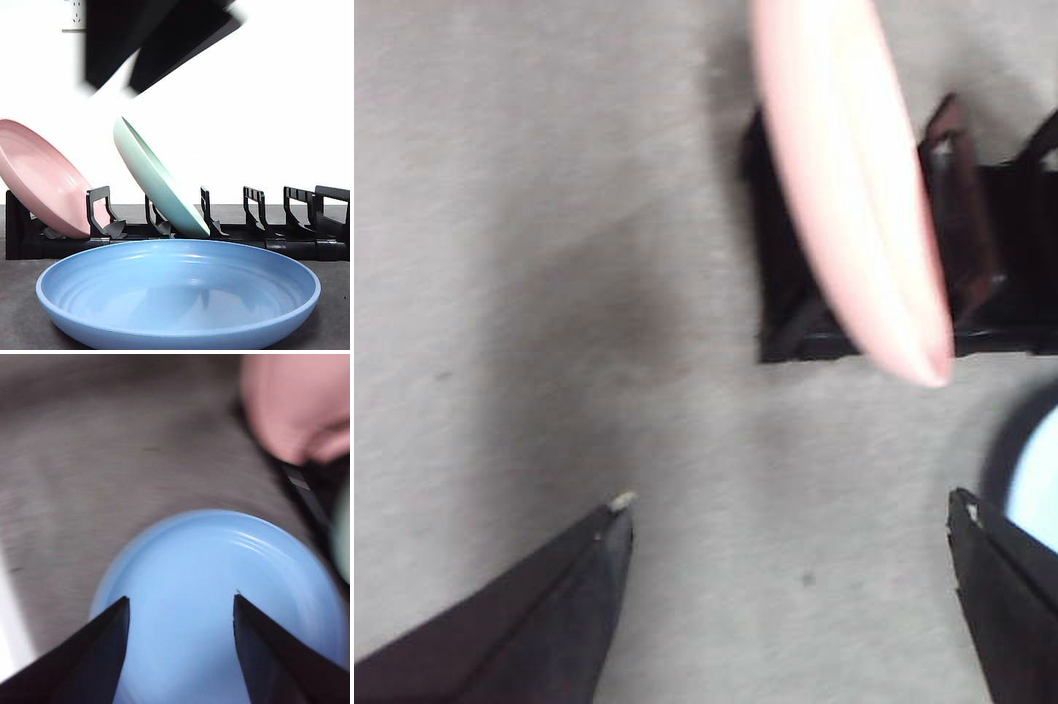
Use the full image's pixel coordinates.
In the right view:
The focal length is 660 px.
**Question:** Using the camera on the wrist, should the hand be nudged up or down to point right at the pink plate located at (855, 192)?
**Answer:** Up.

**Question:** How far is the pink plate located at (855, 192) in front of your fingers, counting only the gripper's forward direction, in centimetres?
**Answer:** 10.4 cm.

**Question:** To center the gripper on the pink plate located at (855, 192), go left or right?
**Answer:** Right.

